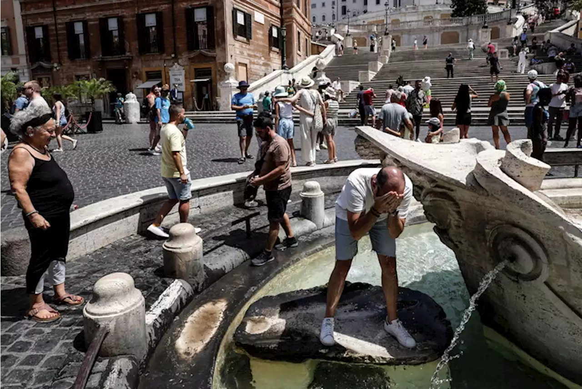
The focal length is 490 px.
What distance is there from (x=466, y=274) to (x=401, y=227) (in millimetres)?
1040

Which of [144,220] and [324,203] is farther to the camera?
[324,203]

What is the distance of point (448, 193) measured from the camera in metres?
3.38

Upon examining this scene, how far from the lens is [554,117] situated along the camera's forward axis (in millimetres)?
11750

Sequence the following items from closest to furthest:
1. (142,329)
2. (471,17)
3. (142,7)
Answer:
(142,329), (142,7), (471,17)

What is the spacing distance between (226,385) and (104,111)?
27060 mm

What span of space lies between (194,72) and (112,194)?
22.1 m

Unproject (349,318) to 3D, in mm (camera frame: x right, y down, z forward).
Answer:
(435, 924, 3627)

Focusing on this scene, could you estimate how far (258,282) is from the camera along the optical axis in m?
4.40

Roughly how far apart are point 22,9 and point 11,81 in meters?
13.5

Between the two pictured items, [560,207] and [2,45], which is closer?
[560,207]

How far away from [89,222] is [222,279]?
1.45m

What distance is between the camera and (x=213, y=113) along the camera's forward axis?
75.7ft

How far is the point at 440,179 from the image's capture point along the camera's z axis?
334cm

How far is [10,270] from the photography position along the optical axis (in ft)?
14.1

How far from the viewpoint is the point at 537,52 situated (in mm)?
29266

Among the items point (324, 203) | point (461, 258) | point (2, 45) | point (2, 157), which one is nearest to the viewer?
point (461, 258)

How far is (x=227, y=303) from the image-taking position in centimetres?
401

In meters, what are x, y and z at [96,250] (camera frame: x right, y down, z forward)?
(-1.98, 0.58, 4.97)

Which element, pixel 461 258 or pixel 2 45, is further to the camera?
pixel 2 45

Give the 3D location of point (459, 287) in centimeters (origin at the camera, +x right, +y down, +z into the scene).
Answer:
(155, 86, 448)

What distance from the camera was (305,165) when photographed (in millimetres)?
8375

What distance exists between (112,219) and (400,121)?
4.87m
